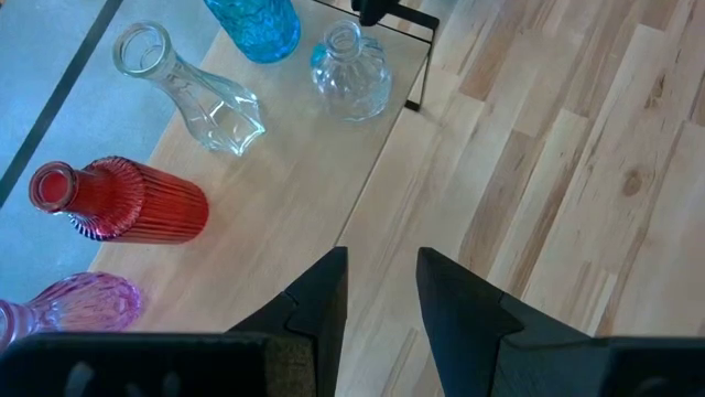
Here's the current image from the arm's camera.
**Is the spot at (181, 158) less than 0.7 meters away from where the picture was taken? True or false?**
True

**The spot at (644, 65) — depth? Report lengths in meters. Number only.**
0.444

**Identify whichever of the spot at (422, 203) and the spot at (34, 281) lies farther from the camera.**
spot at (34, 281)

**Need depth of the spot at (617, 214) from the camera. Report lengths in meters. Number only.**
0.420

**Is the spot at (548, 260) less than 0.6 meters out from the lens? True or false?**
True

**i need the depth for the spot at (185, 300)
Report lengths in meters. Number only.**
0.311

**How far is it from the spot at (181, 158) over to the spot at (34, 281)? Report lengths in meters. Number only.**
1.576

